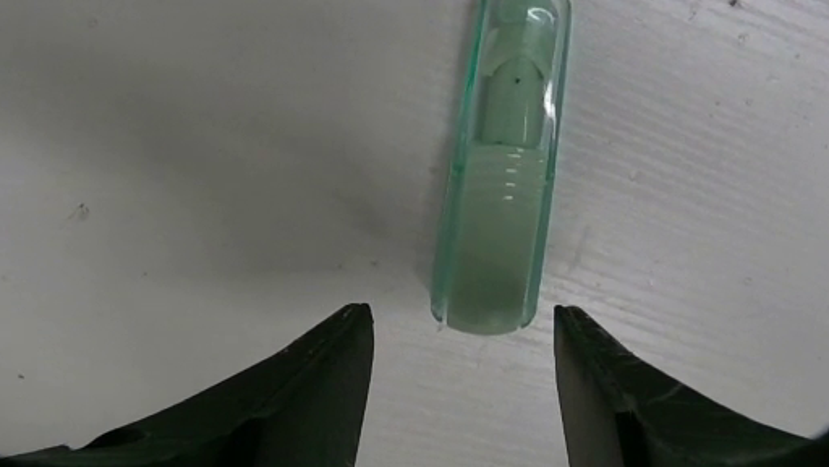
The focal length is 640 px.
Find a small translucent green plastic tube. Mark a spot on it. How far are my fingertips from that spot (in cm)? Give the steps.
Where the fingertips would meet: at (457, 318), depth: about 14.9 cm
Small translucent green plastic tube: at (504, 158), depth: about 14.5 cm
Forward = object depth - fingertip depth = 14.5 - 14.9 = -0.4 cm
Right of the fingertips: about 1.1 cm
Down from the fingertips: about -3.7 cm
Distance = sqrt(forward^2 + right^2 + down^2) = sqrt((-0.4)^2 + 1.1^2 + (-3.7)^2) = 3.9 cm
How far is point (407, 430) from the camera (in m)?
0.184
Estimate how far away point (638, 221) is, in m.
0.167
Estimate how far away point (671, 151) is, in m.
0.160
